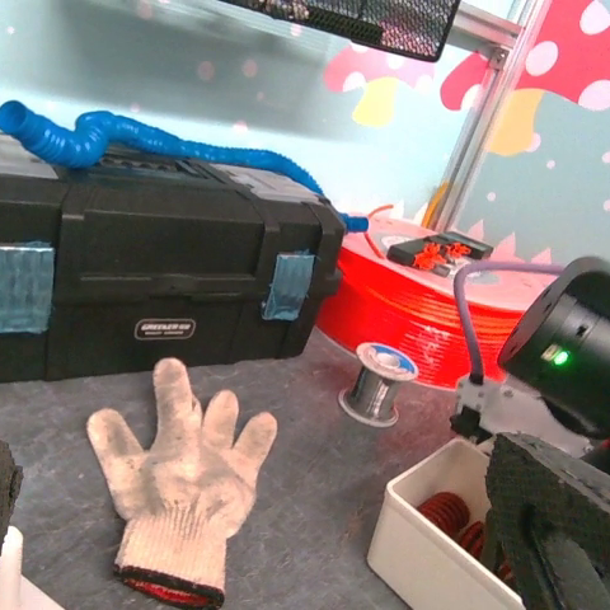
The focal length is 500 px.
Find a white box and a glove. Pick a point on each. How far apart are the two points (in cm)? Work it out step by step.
White box: at (431, 572), depth ≈ 31.5 cm
Glove: at (183, 494), depth ≈ 34.0 cm
Offset across the image ≈ 16.7 cm
Depth offset = 34.0 − 31.5 = 2.5 cm
Straight-line distance = √(offset across the image² + depth offset²) = √(16.7² + 2.5²) = 16.9 cm
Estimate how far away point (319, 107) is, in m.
0.679
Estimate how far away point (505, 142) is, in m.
0.798
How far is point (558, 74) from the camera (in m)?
0.725
